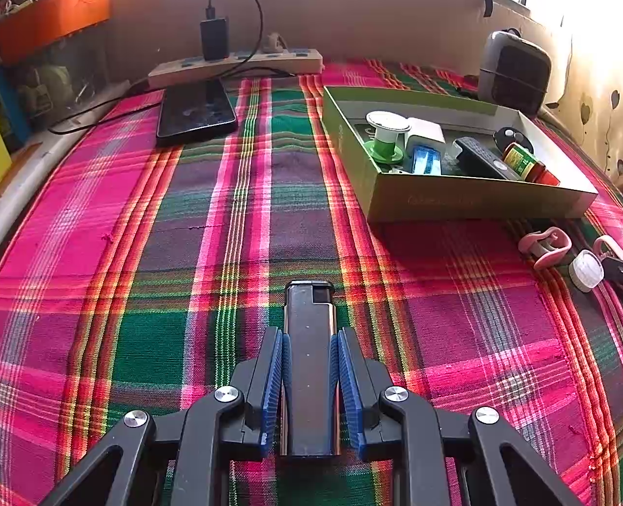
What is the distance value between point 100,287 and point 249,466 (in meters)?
0.123

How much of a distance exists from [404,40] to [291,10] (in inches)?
8.31

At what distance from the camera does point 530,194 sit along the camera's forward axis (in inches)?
6.73

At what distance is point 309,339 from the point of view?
11.6 centimetres

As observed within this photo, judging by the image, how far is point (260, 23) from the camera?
1.296ft

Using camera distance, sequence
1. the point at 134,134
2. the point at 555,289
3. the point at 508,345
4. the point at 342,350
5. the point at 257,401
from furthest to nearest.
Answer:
1. the point at 134,134
2. the point at 555,289
3. the point at 508,345
4. the point at 342,350
5. the point at 257,401

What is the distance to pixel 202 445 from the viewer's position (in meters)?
0.056

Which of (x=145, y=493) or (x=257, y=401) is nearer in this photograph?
(x=145, y=493)

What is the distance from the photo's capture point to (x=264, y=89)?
32.2cm

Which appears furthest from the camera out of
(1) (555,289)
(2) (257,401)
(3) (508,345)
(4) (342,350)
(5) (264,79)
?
(5) (264,79)

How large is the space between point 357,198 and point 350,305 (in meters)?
0.079

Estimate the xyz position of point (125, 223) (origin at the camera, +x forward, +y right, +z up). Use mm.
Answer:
(171, -122, 20)

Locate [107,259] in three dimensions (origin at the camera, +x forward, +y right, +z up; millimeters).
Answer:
(151, -123, -3)

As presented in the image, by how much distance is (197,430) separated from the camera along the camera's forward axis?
2.39 inches

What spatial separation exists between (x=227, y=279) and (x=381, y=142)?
0.148 m

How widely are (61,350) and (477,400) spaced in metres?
0.208

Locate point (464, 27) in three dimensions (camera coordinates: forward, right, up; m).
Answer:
(0.402, 0.297, 0.437)

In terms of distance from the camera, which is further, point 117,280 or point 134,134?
point 134,134

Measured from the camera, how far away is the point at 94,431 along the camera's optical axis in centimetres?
9.0

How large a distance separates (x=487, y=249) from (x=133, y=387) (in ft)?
0.694

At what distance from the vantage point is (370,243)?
16.8 centimetres

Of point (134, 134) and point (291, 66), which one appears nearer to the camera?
point (134, 134)

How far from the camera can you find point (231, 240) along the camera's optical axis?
165 mm
